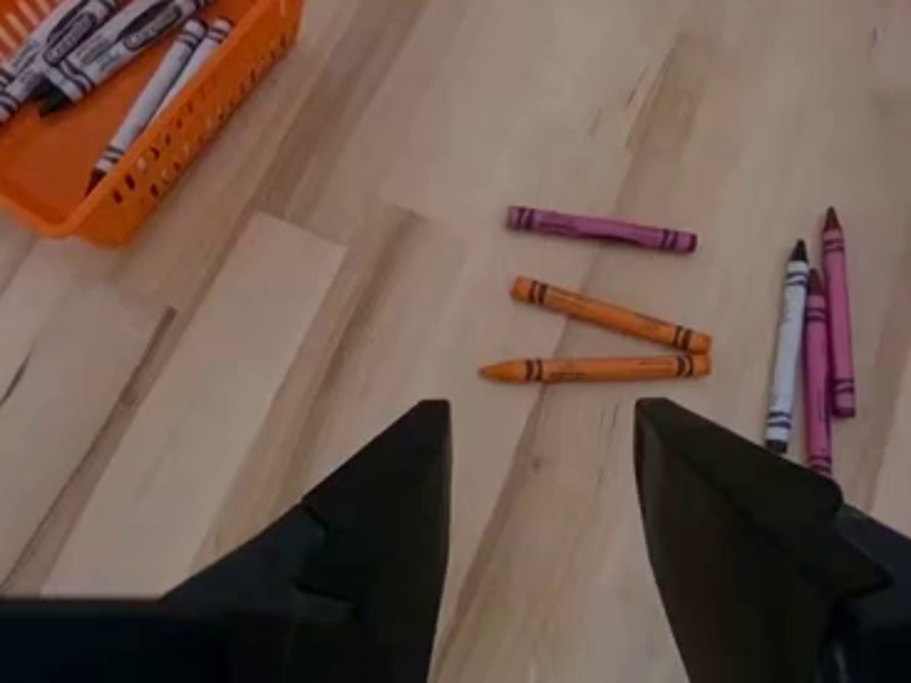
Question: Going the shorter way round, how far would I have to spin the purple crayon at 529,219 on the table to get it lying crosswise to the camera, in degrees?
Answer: 8

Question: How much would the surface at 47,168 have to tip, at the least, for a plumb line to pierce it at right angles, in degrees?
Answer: 2

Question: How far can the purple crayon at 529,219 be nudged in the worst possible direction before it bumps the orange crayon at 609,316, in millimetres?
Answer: 21

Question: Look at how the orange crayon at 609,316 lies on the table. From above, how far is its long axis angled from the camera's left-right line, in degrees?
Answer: 17

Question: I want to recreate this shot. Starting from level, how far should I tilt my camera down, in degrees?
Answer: 75

